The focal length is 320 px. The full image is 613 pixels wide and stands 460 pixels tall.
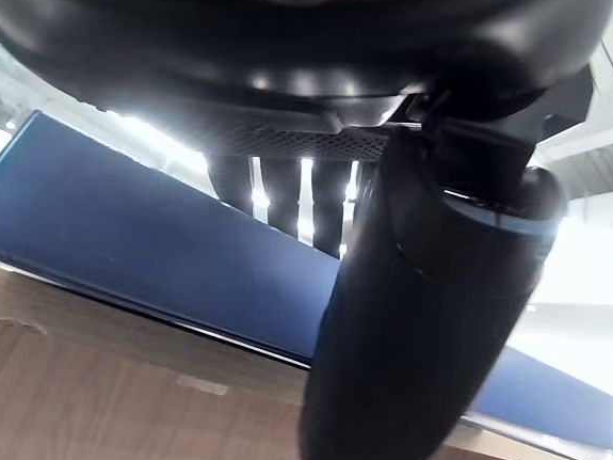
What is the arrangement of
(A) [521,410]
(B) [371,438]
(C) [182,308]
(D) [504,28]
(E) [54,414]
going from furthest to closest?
(A) [521,410] → (E) [54,414] → (C) [182,308] → (B) [371,438] → (D) [504,28]

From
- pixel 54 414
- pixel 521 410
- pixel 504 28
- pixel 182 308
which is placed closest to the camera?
pixel 504 28

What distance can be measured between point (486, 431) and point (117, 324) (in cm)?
16.0

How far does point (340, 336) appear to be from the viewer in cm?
5.9

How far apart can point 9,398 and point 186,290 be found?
0.274 feet

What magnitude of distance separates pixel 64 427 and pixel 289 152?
129 mm

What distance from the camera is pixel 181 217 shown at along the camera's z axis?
93 mm

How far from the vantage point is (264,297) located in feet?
0.311

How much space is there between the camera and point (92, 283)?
2.95 inches

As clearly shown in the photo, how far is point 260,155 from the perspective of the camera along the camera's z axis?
0.263 feet

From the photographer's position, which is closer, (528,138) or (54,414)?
(528,138)

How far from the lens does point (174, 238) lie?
0.290 feet

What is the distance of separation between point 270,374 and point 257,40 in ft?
0.284

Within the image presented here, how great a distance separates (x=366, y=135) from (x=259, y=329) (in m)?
0.060

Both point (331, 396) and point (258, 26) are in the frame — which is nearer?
point (258, 26)

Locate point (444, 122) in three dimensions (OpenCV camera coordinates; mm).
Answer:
(20, -16, 46)

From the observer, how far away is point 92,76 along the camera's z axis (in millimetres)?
51

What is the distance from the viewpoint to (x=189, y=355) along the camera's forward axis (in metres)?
0.088

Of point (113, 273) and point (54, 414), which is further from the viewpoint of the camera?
point (54, 414)

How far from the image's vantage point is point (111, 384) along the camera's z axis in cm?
12.3

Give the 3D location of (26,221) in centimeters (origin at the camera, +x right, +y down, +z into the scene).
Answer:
(-6.1, -0.2, 7.5)

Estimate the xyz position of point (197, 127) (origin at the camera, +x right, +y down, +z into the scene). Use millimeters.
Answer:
(-21, -20, 66)

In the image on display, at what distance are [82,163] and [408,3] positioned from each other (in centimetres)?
8.6
